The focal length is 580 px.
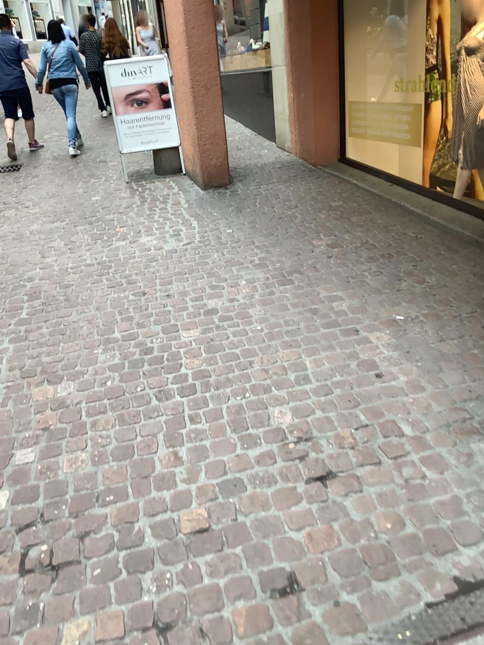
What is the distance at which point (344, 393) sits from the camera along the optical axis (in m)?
2.55

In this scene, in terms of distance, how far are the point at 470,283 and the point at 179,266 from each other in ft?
6.03

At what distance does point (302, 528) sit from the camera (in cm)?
192

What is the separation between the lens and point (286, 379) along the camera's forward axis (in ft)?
8.78

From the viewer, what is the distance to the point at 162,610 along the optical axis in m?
1.71

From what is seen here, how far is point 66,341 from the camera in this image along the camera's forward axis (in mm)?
3189

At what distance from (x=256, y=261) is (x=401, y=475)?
209 centimetres

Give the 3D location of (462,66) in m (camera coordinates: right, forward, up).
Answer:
(1.69, 4.41, 1.96)

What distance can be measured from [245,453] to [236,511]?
29cm

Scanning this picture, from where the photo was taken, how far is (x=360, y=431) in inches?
91.3

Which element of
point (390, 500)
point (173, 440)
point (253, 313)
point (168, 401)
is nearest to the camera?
point (390, 500)

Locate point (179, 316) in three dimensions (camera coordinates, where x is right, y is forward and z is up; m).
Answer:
(-0.36, 3.32, 0.03)

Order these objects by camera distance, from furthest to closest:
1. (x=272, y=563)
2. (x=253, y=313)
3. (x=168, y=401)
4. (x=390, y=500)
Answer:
(x=253, y=313) → (x=168, y=401) → (x=390, y=500) → (x=272, y=563)

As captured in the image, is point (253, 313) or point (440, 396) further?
point (253, 313)

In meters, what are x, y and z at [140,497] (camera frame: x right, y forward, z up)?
(-0.36, 2.10, -0.63)

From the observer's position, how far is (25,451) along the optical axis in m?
2.39

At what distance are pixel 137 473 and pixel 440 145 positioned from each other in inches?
150

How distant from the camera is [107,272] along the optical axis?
3.97 m

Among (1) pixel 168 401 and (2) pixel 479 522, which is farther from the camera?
(1) pixel 168 401

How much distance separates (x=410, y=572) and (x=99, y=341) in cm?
199

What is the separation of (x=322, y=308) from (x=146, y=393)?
113 centimetres

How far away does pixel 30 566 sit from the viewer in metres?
1.88
